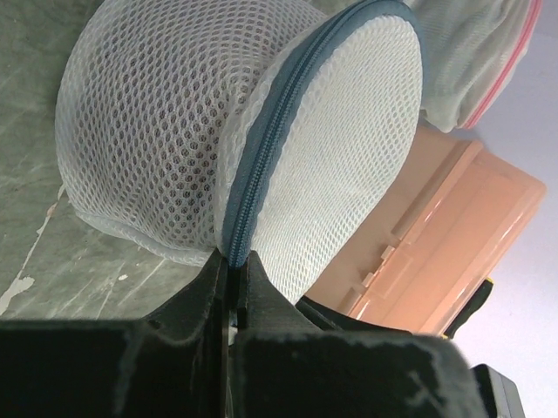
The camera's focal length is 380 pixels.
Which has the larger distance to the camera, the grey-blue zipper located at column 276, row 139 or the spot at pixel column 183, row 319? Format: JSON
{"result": "grey-blue zipper located at column 276, row 139"}

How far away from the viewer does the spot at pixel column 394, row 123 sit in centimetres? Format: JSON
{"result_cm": 21.4}

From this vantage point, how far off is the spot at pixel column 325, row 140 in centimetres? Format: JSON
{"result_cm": 18.5}

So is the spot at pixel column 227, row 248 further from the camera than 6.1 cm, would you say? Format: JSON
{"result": true}

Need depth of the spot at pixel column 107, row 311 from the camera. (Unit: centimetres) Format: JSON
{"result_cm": 30.5}

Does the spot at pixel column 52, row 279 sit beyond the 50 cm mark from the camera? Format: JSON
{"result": false}

